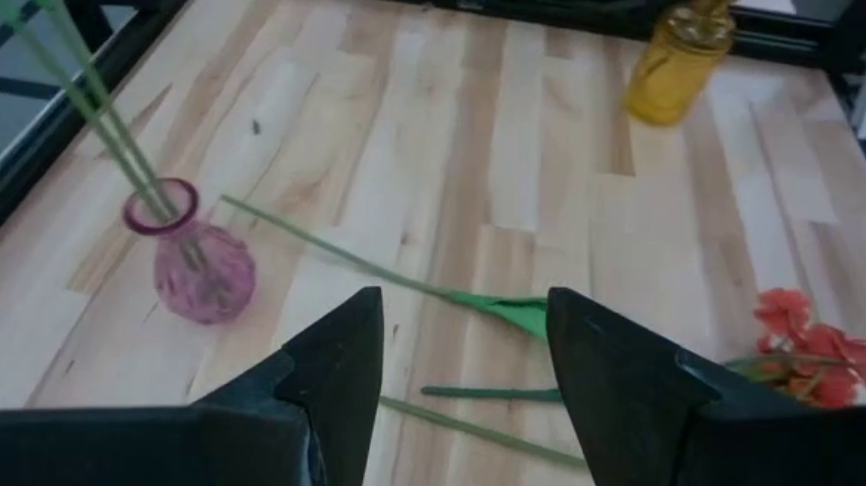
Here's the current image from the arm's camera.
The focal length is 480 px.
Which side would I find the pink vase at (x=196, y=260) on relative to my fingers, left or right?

left

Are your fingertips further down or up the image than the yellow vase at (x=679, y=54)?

down

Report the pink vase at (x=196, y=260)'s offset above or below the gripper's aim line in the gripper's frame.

down: 55 mm

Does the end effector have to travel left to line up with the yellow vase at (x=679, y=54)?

nope

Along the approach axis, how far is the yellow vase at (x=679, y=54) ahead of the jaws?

345 mm

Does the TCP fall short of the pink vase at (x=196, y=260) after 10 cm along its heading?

yep

